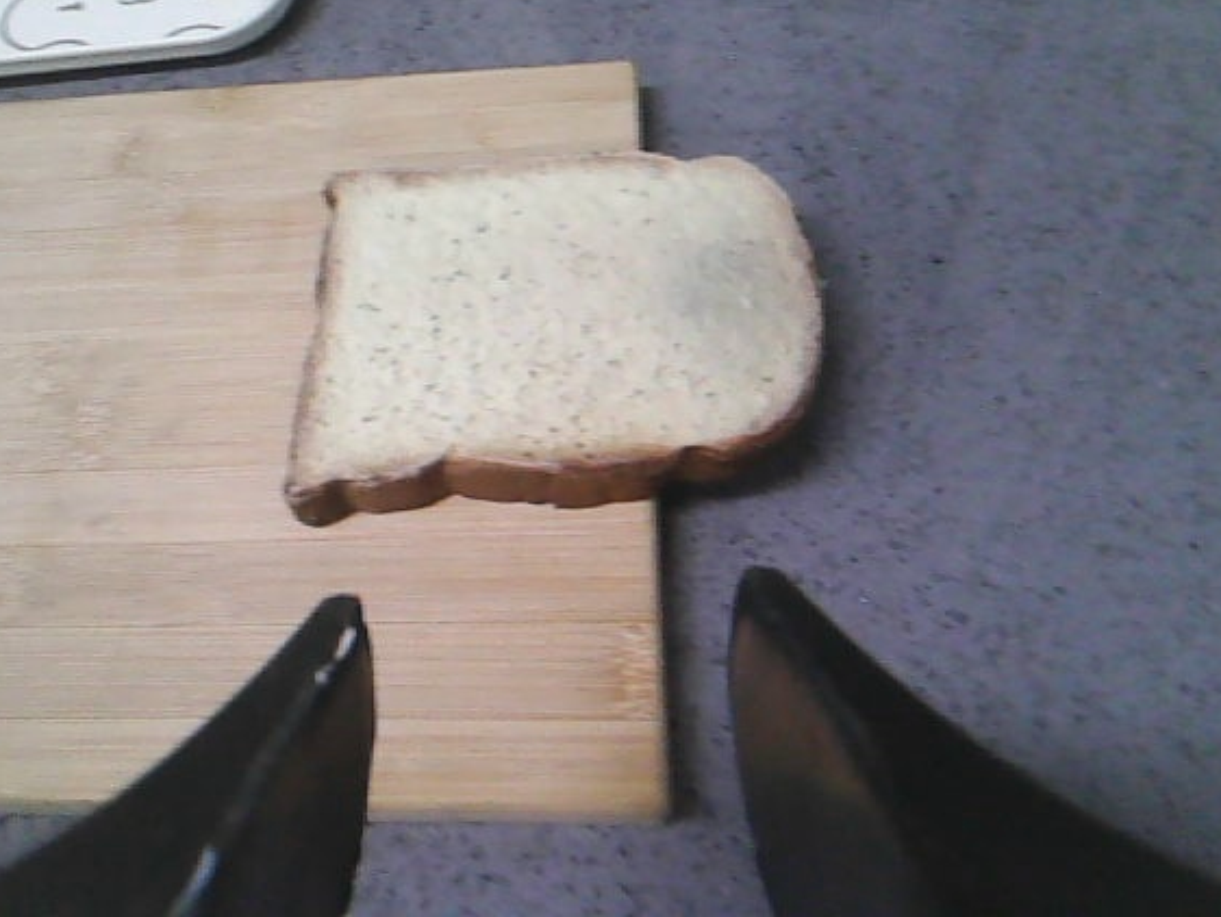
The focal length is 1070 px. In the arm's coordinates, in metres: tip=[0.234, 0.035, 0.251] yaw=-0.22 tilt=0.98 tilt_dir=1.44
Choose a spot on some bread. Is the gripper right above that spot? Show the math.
Bread: at (581, 331)
Going straight down, the gripper lands at: (661, 896)
Error right in the image ≈ -0.009 m
Error up in the image ≈ 0.130 m
Image right, in the arm's axes = (cos(yaw), sin(yaw)) = (cos(-0.22), sin(-0.22)) = (0.976, -0.218)
Image up, in the arm's axes = (-sin(yaw), cos(yaw)) = (0.218, 0.976)
Move = error right × image right + error up × image up = -0.009 × (0.976, -0.218) + 0.130 × (0.218, 0.976) = (0.020, 0.129) m
Goal = tip + move = (0.234, 0.035) + (0.020, 0.129) = (0.254, 0.164) m
Distance to move = √(0.020² + 0.129²) = 0.131 m
Lined up (within 0.02 m)? 0.131 ≥ 0.02, so no
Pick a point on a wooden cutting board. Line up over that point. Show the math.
Wooden cutting board: at (83, 270)
Going straight down, the gripper lands at: (661, 896)
Error right in the image ≈ -0.167 m
Error up in the image ≈ 0.183 m
Image right, in the arm's axes = (cos(yaw), sin(yaw)) = (cos(-0.22), sin(-0.22)) = (0.976, -0.218)
Image up, in the arm's axes = (-sin(yaw), cos(yaw)) = (0.218, 0.976)
Move = error right × image right + error up × image up = -0.167 × (0.976, -0.218) + 0.183 × (0.218, 0.976) = (-0.123, 0.215) m
Goal = tip + move = (0.234, 0.035) + (-0.123, 0.215) = (0.111, 0.250) m
Distance to move = √((-0.123)² + 0.215²) = 0.248 m
Lined up to begin with (within 0.02 m)? 0.248 ≥ 0.02, so no
